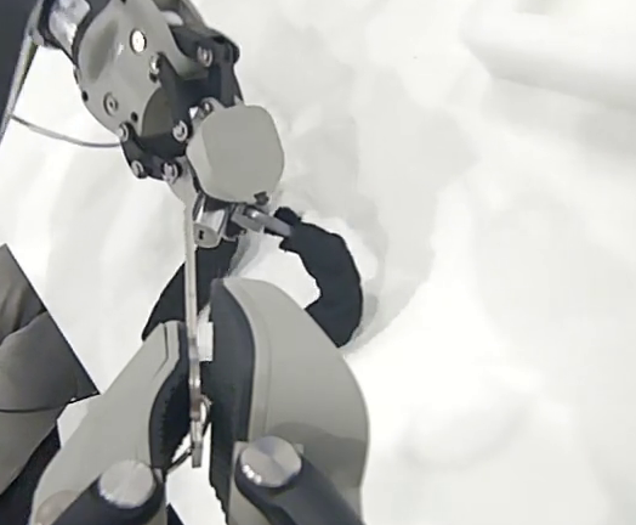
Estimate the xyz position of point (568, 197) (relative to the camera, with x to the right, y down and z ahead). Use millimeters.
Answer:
(128, -33, 327)

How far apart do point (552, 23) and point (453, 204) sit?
0.105 metres

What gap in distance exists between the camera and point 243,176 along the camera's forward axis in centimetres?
28.4

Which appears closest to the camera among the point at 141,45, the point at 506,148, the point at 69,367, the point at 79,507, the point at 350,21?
the point at 79,507

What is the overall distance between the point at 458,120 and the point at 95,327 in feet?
1.201

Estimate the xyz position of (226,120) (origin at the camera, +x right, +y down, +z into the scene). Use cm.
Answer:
(-4.6, -6.7, 28.1)

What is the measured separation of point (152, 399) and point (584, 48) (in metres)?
0.265

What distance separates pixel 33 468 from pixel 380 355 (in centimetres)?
71.8

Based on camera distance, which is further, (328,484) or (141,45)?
(141,45)

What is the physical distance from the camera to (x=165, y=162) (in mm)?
312

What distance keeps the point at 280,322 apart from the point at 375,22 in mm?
344

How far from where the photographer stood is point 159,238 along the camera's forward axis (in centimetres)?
49.4

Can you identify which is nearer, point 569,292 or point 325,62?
point 569,292

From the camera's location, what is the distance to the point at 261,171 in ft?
0.953

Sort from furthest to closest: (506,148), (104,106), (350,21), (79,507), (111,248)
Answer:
1. (111,248)
2. (350,21)
3. (506,148)
4. (104,106)
5. (79,507)

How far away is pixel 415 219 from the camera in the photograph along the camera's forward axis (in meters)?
0.372

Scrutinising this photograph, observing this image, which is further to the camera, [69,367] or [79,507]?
[69,367]

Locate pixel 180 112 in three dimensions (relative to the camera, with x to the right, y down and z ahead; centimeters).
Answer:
(-6.9, -7.3, 28.3)

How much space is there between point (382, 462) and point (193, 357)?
0.896 feet

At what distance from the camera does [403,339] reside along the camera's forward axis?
0.364m

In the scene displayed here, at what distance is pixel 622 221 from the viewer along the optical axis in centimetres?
31.1

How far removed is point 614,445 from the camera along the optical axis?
296 mm

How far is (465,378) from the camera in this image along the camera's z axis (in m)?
0.340
